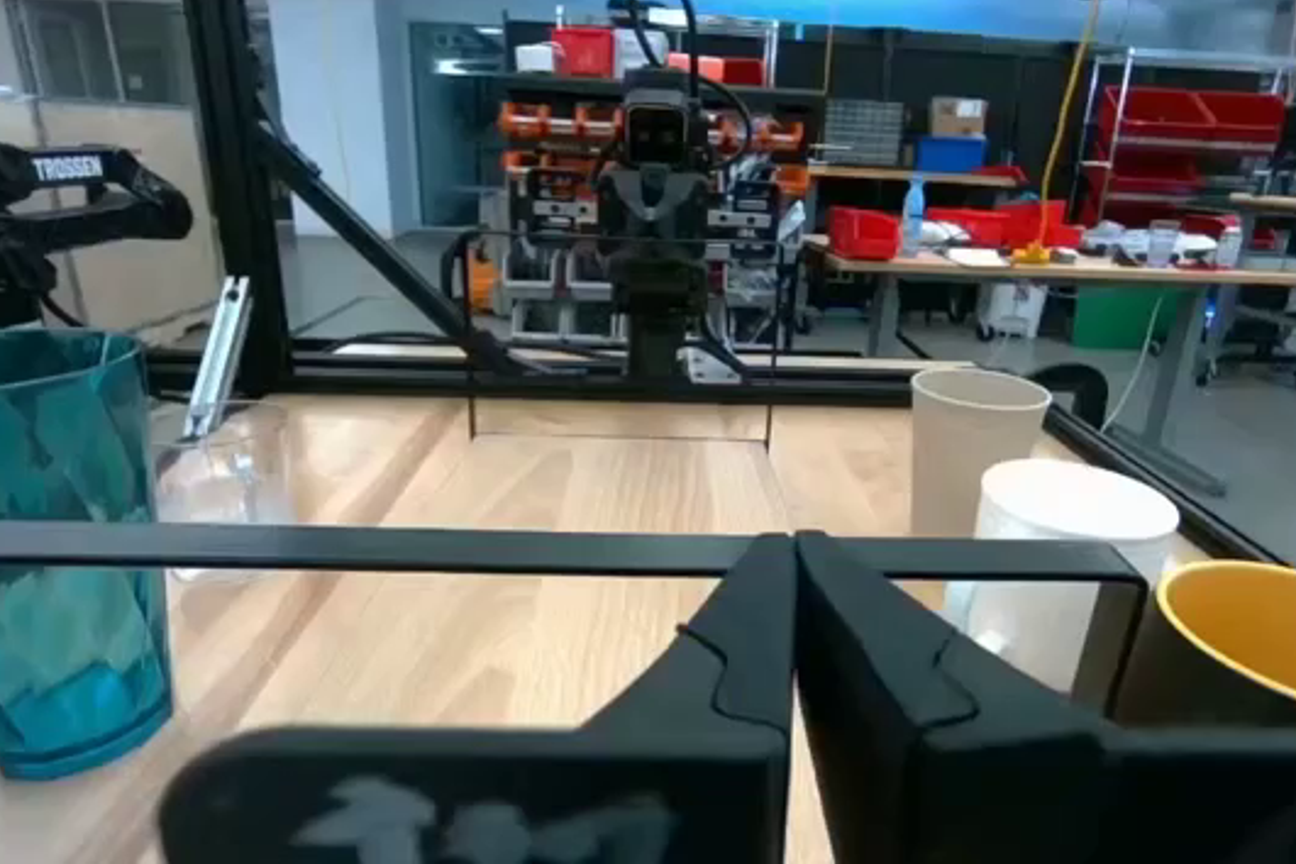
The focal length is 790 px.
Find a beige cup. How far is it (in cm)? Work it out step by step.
Pixel: (960, 416)
Edge pixels: (914, 452), (1031, 452)
Size in the image = 1031 - 914 = 117 px
Real size ≈ 6.7 cm
Distance = focal length * real size / size in the image = 790 * 6.7 / 117 = 45.2 cm
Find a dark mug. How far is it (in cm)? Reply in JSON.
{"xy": [1275, 648], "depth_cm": 26.6}
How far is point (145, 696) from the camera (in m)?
0.313
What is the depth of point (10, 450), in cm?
24.5
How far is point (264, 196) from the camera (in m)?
0.668
